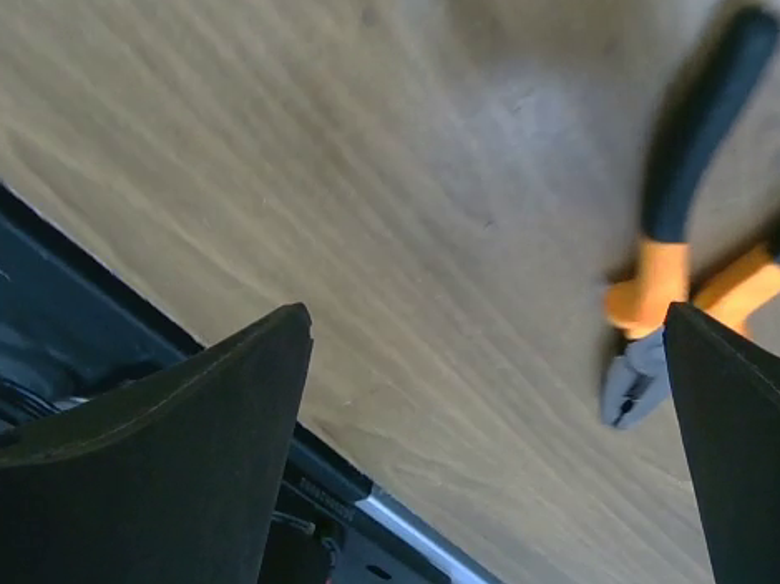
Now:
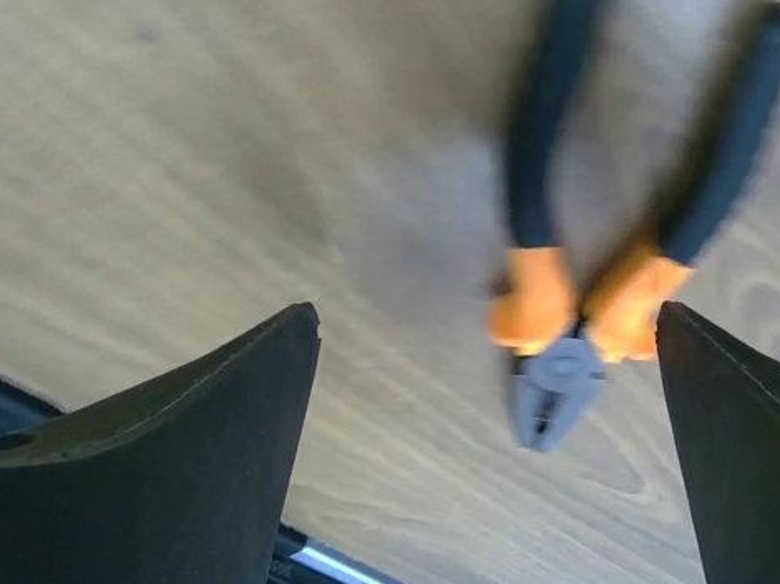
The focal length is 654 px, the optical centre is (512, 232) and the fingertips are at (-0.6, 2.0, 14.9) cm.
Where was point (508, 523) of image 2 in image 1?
[563, 496]
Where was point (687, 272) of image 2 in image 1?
out of view
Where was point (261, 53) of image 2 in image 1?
[462, 47]
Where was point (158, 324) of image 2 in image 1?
[303, 272]
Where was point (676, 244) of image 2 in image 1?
out of view
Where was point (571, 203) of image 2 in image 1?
[703, 208]
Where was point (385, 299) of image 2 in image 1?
[511, 274]
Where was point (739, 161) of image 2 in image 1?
out of view
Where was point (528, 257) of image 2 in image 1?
[655, 251]
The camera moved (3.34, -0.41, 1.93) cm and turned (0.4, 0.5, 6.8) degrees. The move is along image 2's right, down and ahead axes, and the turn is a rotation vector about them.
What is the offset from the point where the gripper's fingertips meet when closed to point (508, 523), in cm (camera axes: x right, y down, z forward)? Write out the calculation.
Match in image 1: (563, 496)
Lens distortion: small
With the camera's turn undone = (563, 496) rotated by (-0.4, -0.5, -6.8) degrees = (589, 494)
Shift in x = 589 - 508 = 81 px
Pixels from centre = 589 - 512 = 77 px
Depth = (focal length × move right - pixels from centre × move ahead) / shift = (654 × 3.34 - 77 × 1.93) / 81 = (2184.36 - 148.61) / 81 = 2035.75 / 81 = 25.1 cm
Right of the camera = (x - centre x) × depth / focal length = (508 - 512) × 25.1 / 654 = -0.2 cm
Down from the camera = (y - centre y) × depth / focal length = (523 - 232) × 25.1 / 654 = 11.2 cm
Offset = (right, down, depth) - fingertips = (-0.2, 11.2, 25.1) - (-0.6, 2.0, 14.9) = (0.4, 9.2, 10.2) cm
If I closed now, would that point be between the fingertips? no
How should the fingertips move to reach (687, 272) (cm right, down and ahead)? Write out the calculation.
Match in image 1: out of view, so can't triangulate
Depth ≈ 15.9 cm
Right of the camera = (x - centre x) × depth / focal length = (687 - 512) × 15.9 / 654 = 4.3 cm
Down from the camera = (y - centre y) × depth / focal length = (272 - 232) × 15.9 / 654 = 1.0 cm
Offset = (right, down, depth) - fingertips = (4.3, 1.0, 15.9) - (-0.6, 2.0, 14.9) = (4.9, -1.0, 1.0) cm
If I closed now, would that point be between the fingertips? maybe
